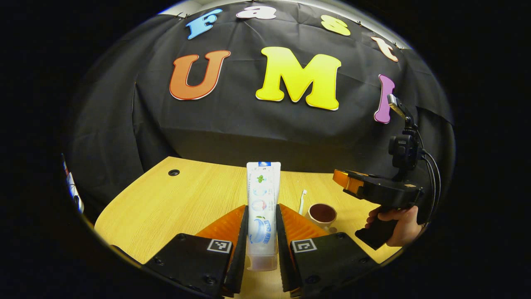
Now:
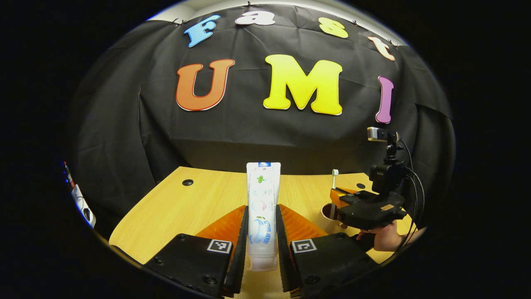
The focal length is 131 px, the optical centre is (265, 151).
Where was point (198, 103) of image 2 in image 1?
[190, 92]
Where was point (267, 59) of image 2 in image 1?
[263, 50]
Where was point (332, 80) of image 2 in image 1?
[329, 74]
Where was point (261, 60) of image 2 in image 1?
[257, 52]
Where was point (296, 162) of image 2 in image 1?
[287, 157]
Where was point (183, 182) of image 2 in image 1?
[169, 172]
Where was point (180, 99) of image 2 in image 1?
[173, 88]
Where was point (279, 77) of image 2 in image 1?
[274, 69]
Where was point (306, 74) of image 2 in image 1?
[302, 66]
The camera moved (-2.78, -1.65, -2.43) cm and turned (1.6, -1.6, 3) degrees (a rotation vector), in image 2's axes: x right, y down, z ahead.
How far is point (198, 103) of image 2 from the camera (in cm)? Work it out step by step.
Match in image 1: (190, 92)
Lens distortion: too large to triangulate
Estimated depth ≈ 48.4 cm
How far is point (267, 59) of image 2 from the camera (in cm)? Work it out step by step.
Match in image 1: (263, 50)
Lens distortion: too large to triangulate
Estimated depth ≈ 42.6 cm
